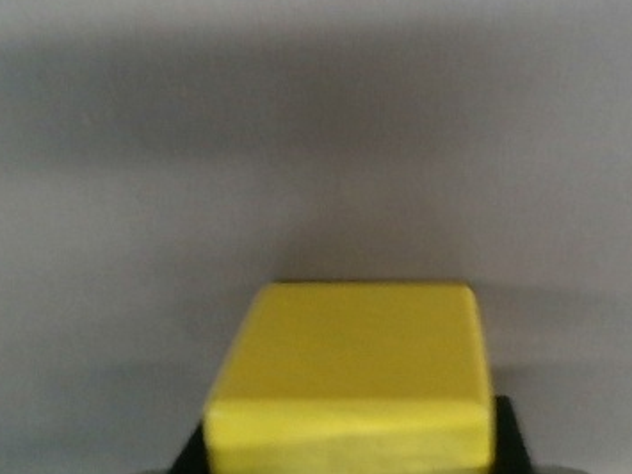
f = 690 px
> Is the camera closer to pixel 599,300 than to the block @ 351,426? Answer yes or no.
no
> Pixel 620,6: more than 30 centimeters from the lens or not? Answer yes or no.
no
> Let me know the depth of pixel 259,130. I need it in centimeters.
around 15.8 centimeters
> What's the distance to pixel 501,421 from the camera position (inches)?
around 5.6 inches
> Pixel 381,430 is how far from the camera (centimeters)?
around 12.1 centimeters
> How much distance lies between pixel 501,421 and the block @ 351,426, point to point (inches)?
around 1.5 inches
